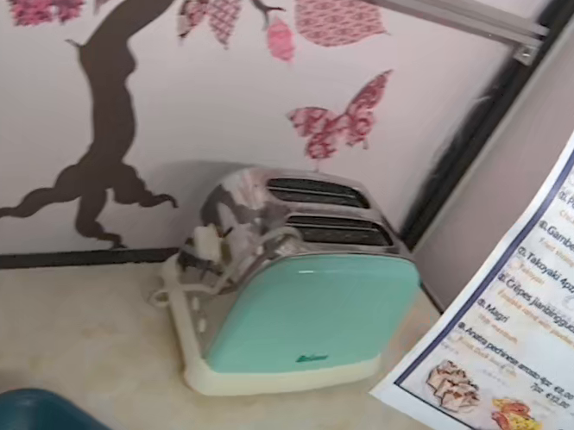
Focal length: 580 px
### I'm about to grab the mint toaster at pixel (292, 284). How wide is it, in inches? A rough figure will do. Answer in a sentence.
From the image, the width of the mint toaster at pixel (292, 284) is estimated at 12 inches.

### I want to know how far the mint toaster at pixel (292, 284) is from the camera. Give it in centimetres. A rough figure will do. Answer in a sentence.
The mint toaster at pixel (292, 284) has a depth from the camera of 59 centimetres.

